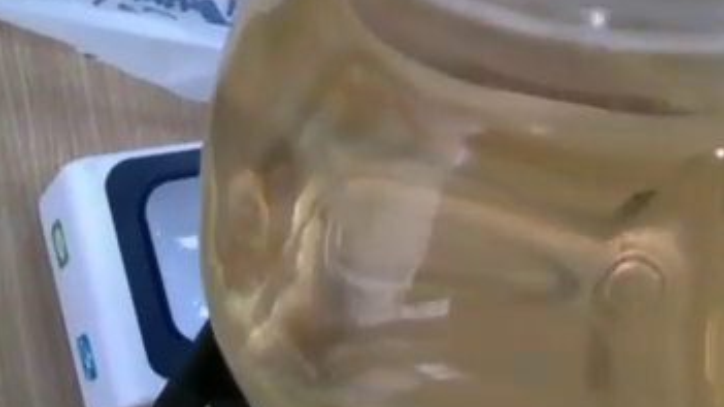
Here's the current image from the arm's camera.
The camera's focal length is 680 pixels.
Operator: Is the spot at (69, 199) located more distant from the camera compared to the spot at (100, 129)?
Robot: Nope.
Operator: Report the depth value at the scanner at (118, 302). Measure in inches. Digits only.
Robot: 10.3
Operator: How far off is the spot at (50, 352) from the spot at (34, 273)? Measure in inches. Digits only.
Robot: 1.3
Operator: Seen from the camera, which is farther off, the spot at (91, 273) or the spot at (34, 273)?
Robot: spot at (34, 273)
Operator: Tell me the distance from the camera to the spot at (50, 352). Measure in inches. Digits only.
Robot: 11.7
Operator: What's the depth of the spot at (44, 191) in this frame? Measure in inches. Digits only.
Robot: 11.5
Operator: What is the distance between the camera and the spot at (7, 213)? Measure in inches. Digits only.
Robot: 12.1
